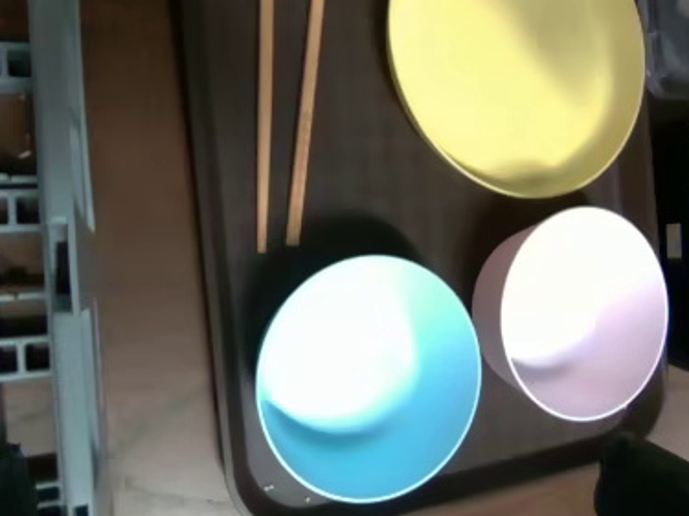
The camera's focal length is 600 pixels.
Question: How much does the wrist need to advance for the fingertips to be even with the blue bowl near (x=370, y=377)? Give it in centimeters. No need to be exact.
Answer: Roughly 20 cm.

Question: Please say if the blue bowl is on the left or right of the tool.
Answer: Right.

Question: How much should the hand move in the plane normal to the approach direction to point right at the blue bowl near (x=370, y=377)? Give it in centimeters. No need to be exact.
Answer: 4 cm to the right and 13 cm down.

